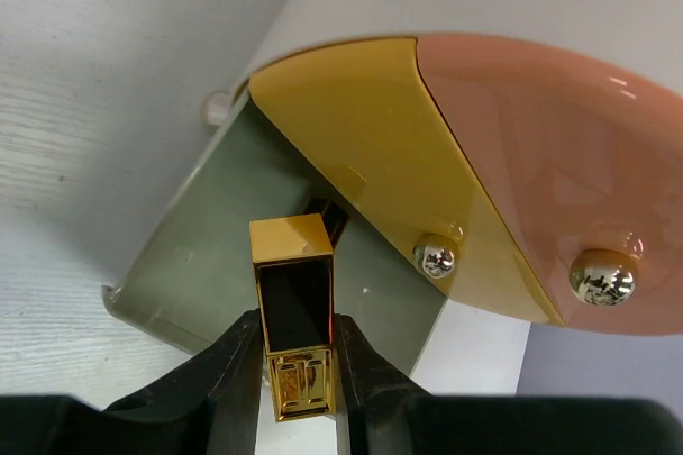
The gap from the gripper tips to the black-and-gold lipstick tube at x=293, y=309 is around 2cm.
